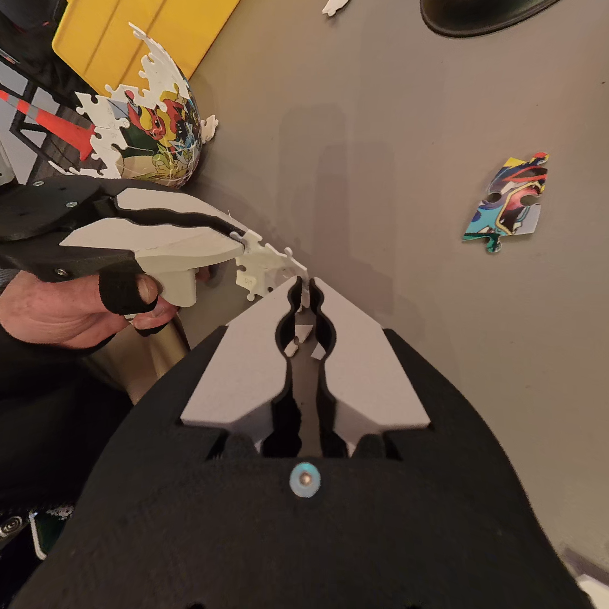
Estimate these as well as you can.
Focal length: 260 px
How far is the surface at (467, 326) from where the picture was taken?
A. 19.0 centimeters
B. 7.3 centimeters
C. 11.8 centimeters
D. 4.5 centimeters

C. 11.8 centimeters

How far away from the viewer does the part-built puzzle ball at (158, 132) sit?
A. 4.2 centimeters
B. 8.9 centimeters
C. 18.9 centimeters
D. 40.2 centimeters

C. 18.9 centimeters

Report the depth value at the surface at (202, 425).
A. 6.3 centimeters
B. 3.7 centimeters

A. 6.3 centimeters

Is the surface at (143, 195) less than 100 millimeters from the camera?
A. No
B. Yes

A. No

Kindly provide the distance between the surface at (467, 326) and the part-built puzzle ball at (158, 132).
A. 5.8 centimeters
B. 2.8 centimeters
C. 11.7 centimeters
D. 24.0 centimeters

D. 24.0 centimeters

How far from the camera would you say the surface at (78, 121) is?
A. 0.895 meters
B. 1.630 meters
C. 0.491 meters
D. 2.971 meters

D. 2.971 meters

